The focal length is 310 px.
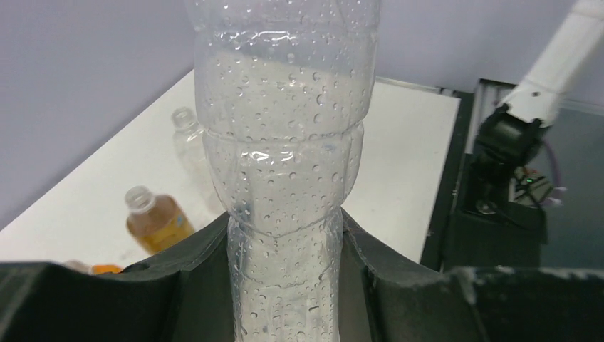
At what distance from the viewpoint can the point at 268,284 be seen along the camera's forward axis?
0.372ft

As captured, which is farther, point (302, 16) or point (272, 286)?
point (272, 286)

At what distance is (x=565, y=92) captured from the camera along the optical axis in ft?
1.315

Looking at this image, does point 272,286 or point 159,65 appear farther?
point 159,65

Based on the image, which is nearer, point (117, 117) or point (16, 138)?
point (16, 138)

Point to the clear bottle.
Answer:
(285,142)

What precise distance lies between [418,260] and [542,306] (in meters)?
0.481

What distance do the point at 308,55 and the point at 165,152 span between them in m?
0.642

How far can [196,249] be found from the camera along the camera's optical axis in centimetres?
8.9

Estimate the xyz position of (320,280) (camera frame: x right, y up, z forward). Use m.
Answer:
(0.008, -0.039, 0.115)

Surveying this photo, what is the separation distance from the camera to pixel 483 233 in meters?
0.488

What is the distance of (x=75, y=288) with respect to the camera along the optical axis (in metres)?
0.039

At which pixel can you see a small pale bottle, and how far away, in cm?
(186, 136), 41.9 cm

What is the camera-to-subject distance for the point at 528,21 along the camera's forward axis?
0.611m

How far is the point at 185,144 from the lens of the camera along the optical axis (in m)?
0.426

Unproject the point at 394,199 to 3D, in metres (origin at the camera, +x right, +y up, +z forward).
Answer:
(0.168, -0.044, 0.546)

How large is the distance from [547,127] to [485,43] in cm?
33.6

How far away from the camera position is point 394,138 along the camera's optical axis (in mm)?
644

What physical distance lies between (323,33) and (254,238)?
0.070m
